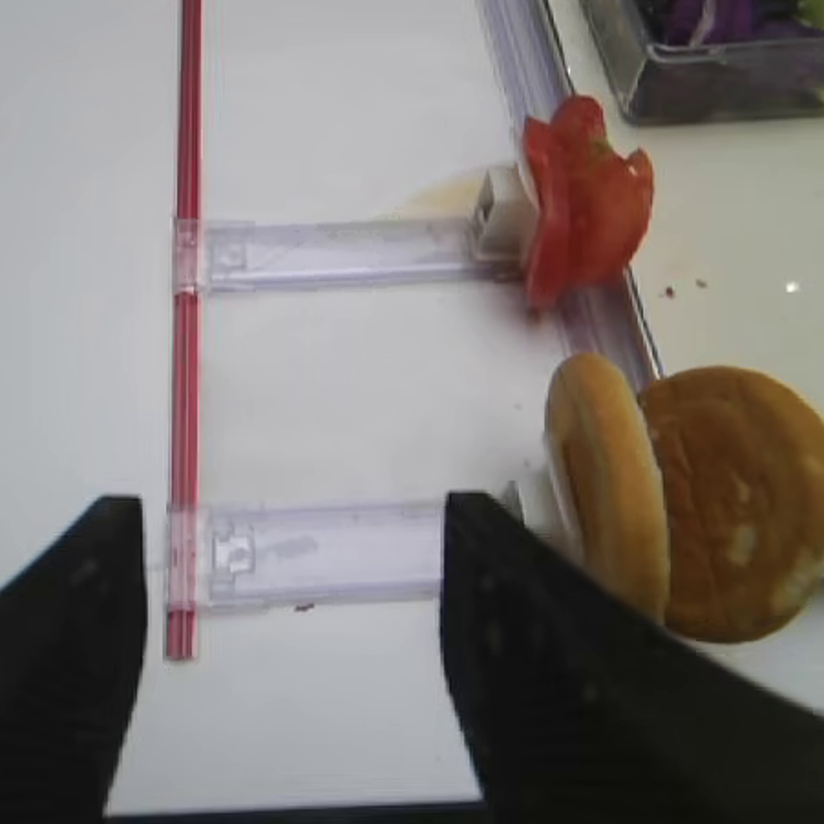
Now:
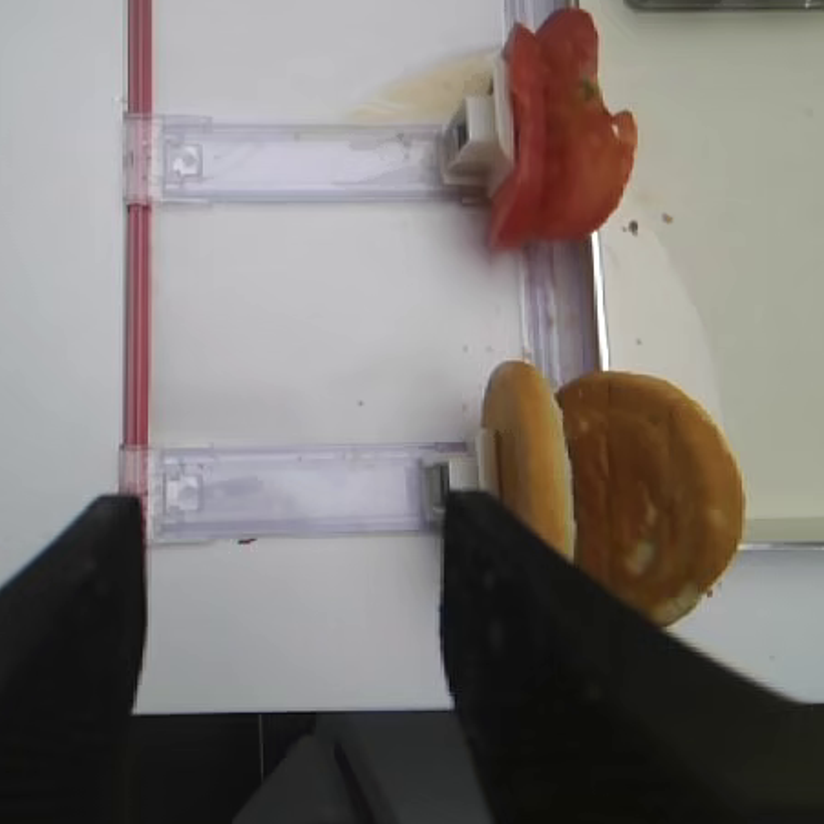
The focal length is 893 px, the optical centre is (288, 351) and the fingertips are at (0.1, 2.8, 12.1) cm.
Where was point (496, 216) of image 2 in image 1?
[529, 273]
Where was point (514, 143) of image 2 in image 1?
[537, 193]
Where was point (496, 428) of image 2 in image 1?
[561, 438]
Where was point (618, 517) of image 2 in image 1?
[709, 509]
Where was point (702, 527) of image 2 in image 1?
[800, 479]
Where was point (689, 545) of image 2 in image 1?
[792, 505]
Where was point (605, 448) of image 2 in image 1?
[681, 444]
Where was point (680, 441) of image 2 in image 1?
[757, 403]
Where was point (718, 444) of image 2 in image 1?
[795, 398]
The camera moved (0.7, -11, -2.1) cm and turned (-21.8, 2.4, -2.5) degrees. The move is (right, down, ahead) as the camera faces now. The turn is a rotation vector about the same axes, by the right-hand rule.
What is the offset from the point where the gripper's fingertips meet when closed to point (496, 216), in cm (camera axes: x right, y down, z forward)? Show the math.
In image 1: (529, 273)
Lens distortion: small
Corrected for the turn = (529, 273) rotated by (21.8, -2.4, 2.5) degrees = (525, -85)
Parallax in y = -85 - 216 = -301 px
Pixels from centre = -85 - 351 = -436 px
Depth = (focal length * move down - pixels from centre * move ahead) / parallax = (893 * (-11) - (-436) * (-2.1)) / (-301) = (-9823 - 915.6) / (-301) = -10738.6 / (-301) = 35.7 cm
Right of the camera = (x - centre x) * depth / focal length = (496 - 288) * 35.7 / 893 = 8.3 cm
Down from the camera = (y - centre y) * depth / focal length = (216 - 351) * 35.7 / 893 = -5.4 cm
From the fingertips = (right, down, depth) - fingertips = (8.3, -5.4, 35.7) - (0.1, 2.8, 12.1) = (8.2, -8.2, 23.6) cm
Would closing now pinch that exact spot? no
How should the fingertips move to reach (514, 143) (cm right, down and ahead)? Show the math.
In image 1: (537, 193)
Lens distortion: small
Corrected for the turn = (537, 193) rotated by (21.8, -2.4, 2.5) degrees = (548, -186)
Parallax in y = -186 - 143 = -329 px
Pixels from centre = -186 - 351 = -537 px
Depth = (focal length * move down - pixels from centre * move ahead) / parallax = (893 * (-11) - (-537) * (-2.1)) / (-329) = (-9823 - 1127.7) / (-329) = -10950.7 / (-329) = 33.3 cm
Right of the camera = (x - centre x) * depth / focal length = (514 - 288) * 33.3 / 893 = 8.4 cm
Down from the camera = (y - centre y) * depth / focal length = (143 - 351) * 33.3 / 893 = -7.8 cm
From the fingertips = (right, down, depth) - fingertips = (8.4, -7.8, 33.3) - (0.1, 2.8, 12.1) = (8.3, -10.6, 21.2) cm
Would closing now pinch that exact spot? no
